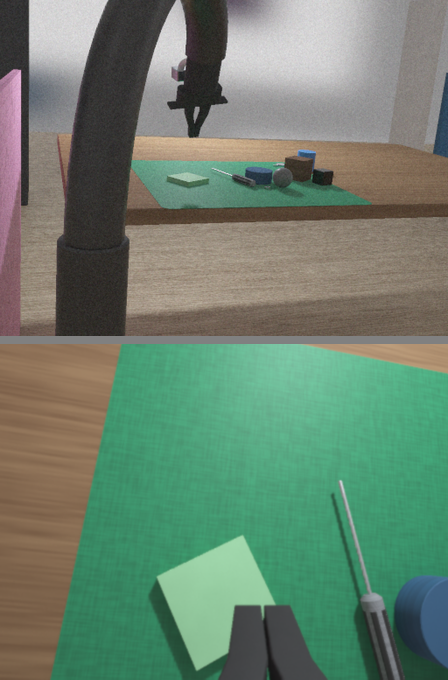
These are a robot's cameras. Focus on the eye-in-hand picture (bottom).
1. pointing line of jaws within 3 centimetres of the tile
no
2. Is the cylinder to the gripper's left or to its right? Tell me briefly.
Right, as far as I can tell.
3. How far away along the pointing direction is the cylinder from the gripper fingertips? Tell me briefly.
Close to 6.8 centimetres.
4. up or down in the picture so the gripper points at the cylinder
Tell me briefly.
Shift down, then it points at the cylinder.
